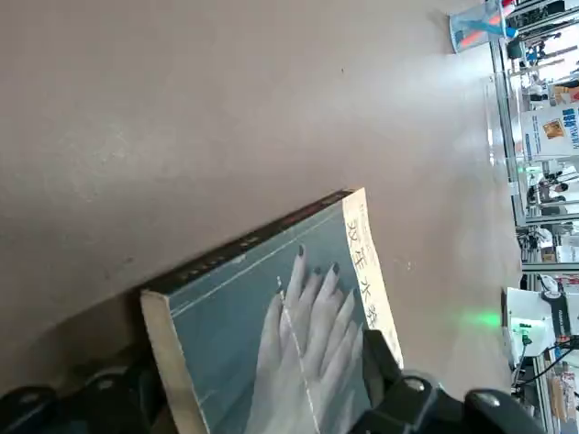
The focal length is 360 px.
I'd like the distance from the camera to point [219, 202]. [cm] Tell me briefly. Point [219, 202] lies at roughly 18.5 centimeters from the camera.
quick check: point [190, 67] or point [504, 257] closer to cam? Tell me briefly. Checking point [190, 67] against point [504, 257], the one with less depth is point [190, 67].
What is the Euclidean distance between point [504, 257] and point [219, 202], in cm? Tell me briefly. Between point [504, 257] and point [219, 202], the distance is 121.9 centimeters.
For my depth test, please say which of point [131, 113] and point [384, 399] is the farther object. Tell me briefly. Comparing how far point [131, 113] and point [384, 399] are from the camera, the farther is point [131, 113].
